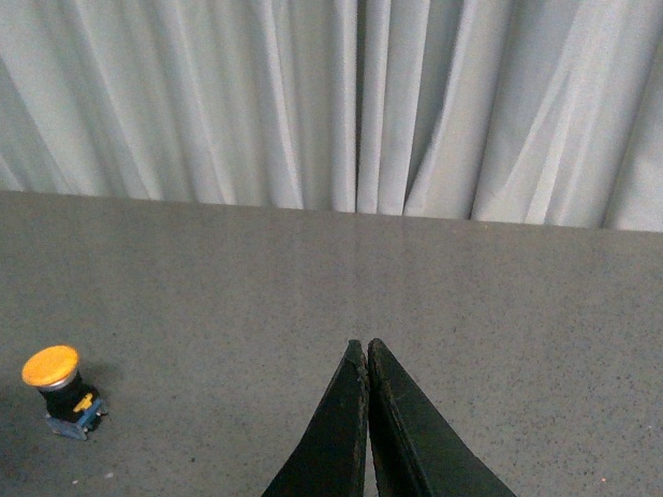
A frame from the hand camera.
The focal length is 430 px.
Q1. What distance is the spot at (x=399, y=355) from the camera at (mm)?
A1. I'd say 416 millimetres.

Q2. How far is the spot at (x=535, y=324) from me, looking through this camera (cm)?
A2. It's about 45 centimetres away.

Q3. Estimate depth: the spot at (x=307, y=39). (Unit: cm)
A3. 57 centimetres or so.

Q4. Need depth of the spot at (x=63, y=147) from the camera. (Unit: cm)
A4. About 72 centimetres.

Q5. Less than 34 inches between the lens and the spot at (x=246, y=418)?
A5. Yes

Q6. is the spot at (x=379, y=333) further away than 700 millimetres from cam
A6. No

